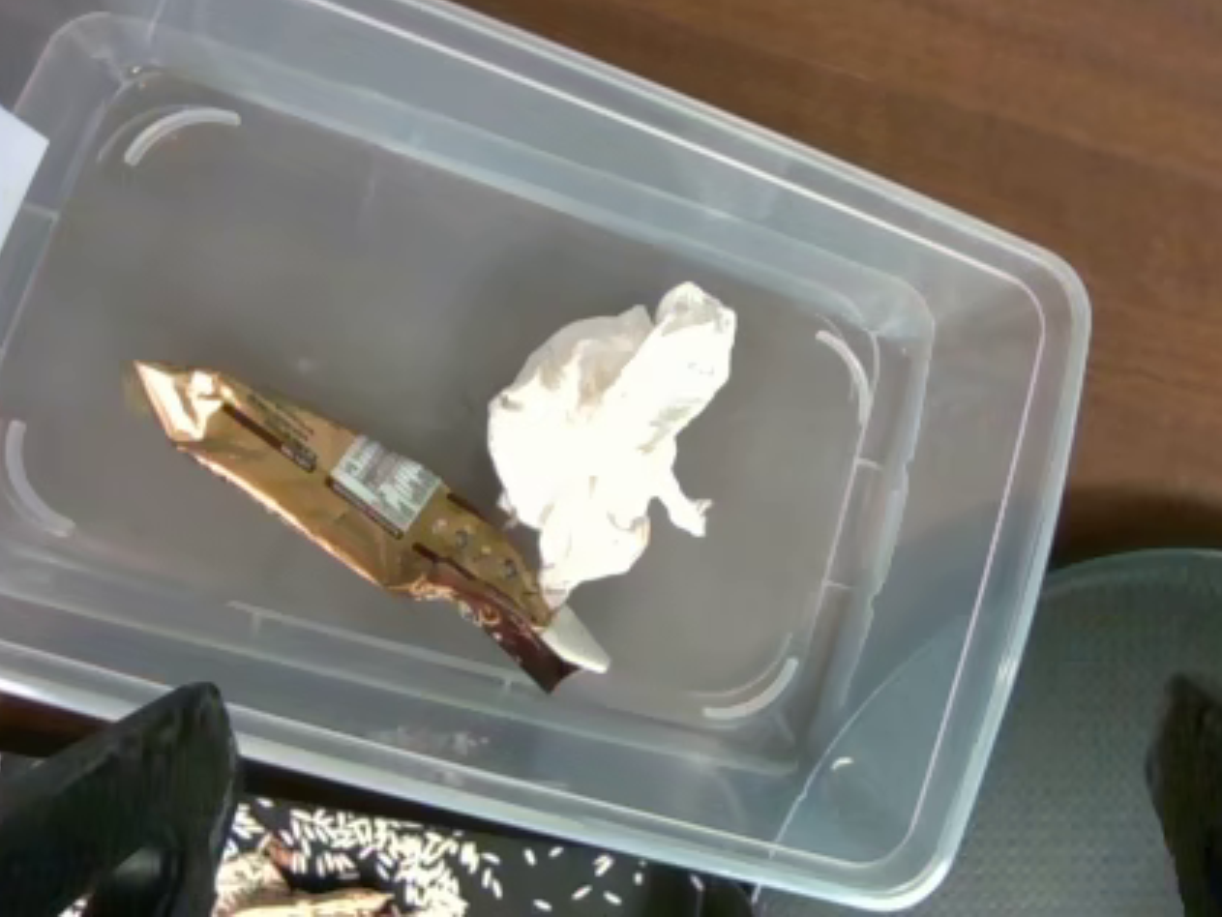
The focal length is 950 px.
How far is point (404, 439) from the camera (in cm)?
32.6
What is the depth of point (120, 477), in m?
0.31
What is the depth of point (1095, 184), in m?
0.40
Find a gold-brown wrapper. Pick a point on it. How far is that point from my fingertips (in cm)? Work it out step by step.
Where the fingertips would meet: at (692, 730), depth ~ 9.5 cm
Gold-brown wrapper: at (355, 494), depth ~ 29.6 cm
Forward = object depth - fingertip depth = 29.6 - 9.5 = 20.1 cm
Right of the fingertips ~ -10.8 cm
Down from the fingertips ~ -0.3 cm
Distance = sqrt(forward**2 + right**2 + down**2) = sqrt(20.1**2 + (-10.8)**2 + (-0.3)**2) = 22.8 cm
